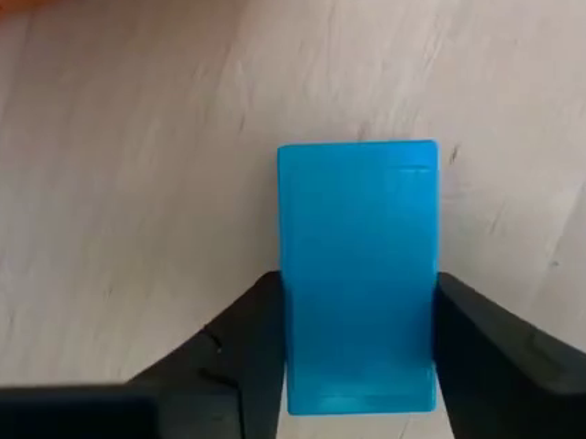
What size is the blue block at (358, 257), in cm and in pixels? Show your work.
Physical size: about 6.0 cm
Edge pixels: (358, 141), (358, 413)
Size in pixels = 413 - 141 = 272 px
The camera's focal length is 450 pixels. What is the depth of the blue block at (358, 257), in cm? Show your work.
Depth = focal length * physical size / size in pixels = 450 * 6.0 / 272 = 9.9 cm
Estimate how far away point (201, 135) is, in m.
0.107
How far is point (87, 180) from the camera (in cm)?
10.8
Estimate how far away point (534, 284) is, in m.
0.114
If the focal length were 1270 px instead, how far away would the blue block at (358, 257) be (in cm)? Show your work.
Depth = focal length * physical size / size in pixels = 1270 * 6.0 / 272 = 28.0 cm
